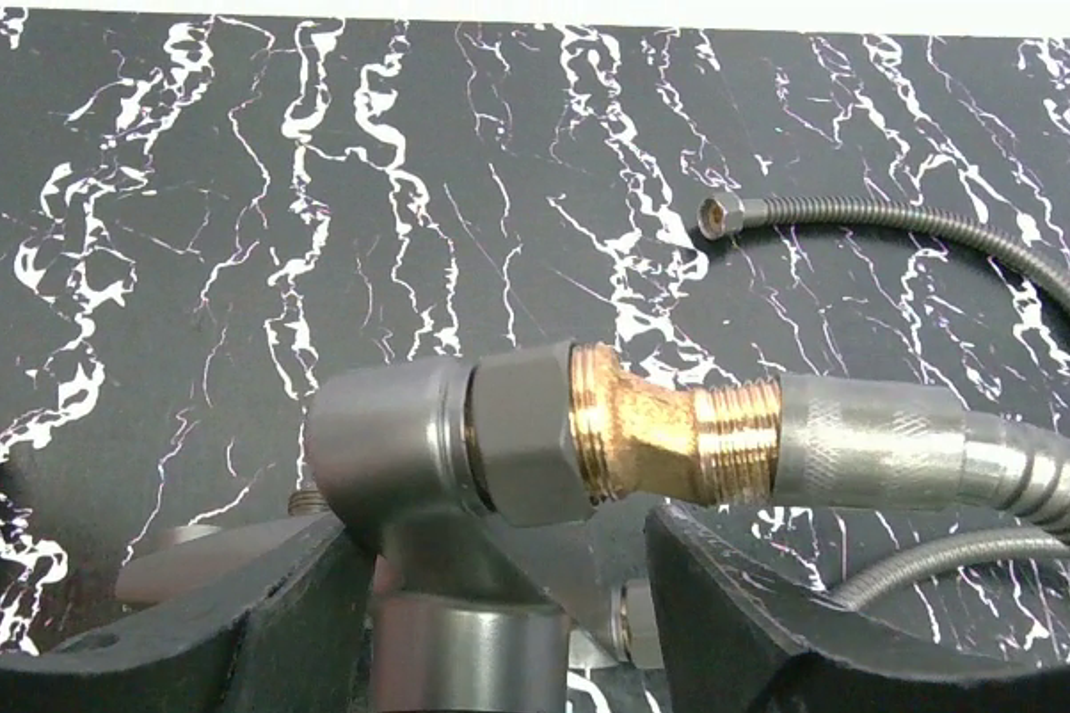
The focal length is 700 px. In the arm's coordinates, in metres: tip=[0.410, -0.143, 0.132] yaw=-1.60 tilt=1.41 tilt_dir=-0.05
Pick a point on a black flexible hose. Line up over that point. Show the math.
Black flexible hose: pixel (726, 214)
Going straight down, the gripper lands at: (509, 523)
Gap right in the picture ≈ 0.116 m
Gap up in the picture ≈ 0.213 m
Picture right, in the arm's axes = (cos(yaw), sin(yaw)) = (cos(-1.60), sin(-1.60)) = (-0.029, -1.000)
Picture up, in the arm's axes = (-sin(yaw), cos(yaw)) = (1.000, -0.029)
Move = gap right * picture right + gap up * picture up = 0.116 * (-0.029, -1.000) + 0.213 * (1.000, -0.029) = (0.210, -0.122) m
Goal = tip + move = (0.410, -0.143) + (0.210, -0.122) = (0.620, -0.265) m
Distance to move = sqrt(0.210^2 + (-0.122)^2) = 0.243 m
Already lined up (within 0.02 m)? 0.243 >= 0.02, so no
